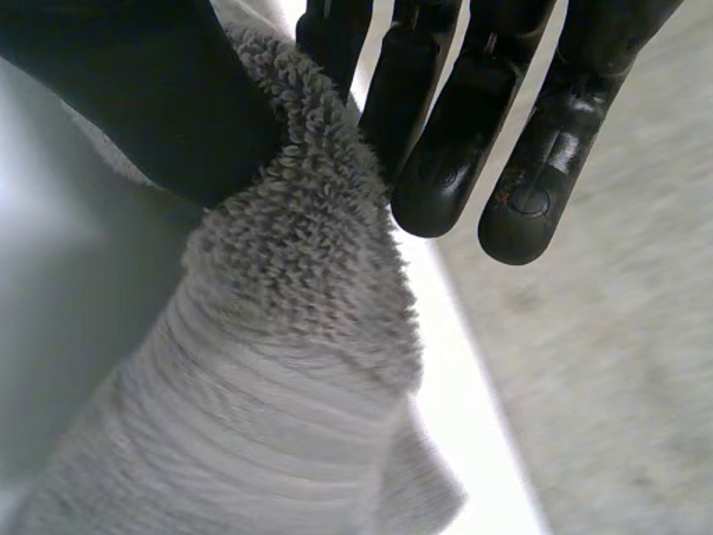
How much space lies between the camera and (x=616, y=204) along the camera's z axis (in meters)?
0.558

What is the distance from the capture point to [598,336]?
55.8 centimetres

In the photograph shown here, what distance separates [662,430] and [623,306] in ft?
0.398

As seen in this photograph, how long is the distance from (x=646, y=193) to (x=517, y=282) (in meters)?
0.155

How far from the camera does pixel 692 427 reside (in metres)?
0.517

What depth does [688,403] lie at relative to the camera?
1.705 ft

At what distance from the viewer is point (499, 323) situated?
1.979 feet

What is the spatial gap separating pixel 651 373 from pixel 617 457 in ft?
0.295

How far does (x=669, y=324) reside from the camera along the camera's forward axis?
0.531 m

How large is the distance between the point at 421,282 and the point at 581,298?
0.165m

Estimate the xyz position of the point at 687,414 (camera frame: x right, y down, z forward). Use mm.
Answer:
(311, 138, 520)

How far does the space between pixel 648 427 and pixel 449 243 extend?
271mm

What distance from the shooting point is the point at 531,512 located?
560mm

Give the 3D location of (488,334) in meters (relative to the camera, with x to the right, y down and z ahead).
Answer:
(0.145, 0.073, 0.608)

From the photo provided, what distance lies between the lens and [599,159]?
0.569 m

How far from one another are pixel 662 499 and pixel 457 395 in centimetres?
21.4

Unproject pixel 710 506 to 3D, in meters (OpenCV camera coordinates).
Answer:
(0.323, 0.218, 0.507)

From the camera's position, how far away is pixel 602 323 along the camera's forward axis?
0.557 meters
